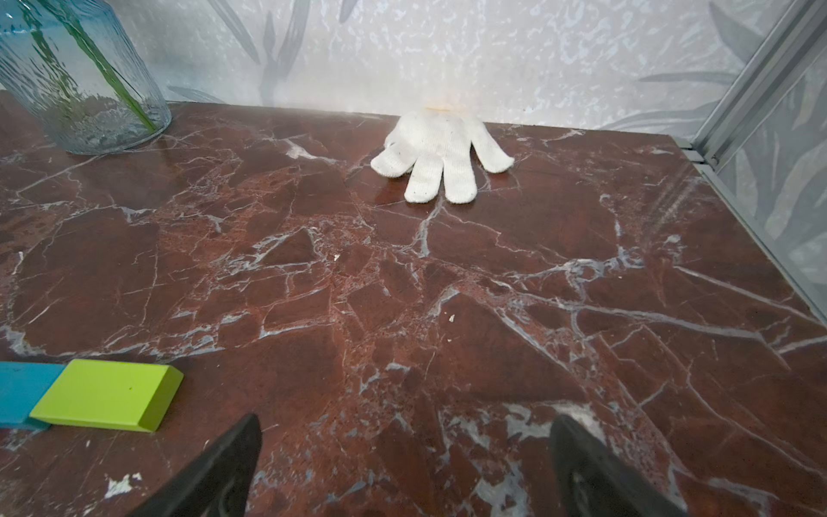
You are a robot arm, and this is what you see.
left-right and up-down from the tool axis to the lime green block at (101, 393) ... 16.7 cm to the left / 4.5 cm down
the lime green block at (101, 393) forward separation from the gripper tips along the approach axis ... 4.8 cm
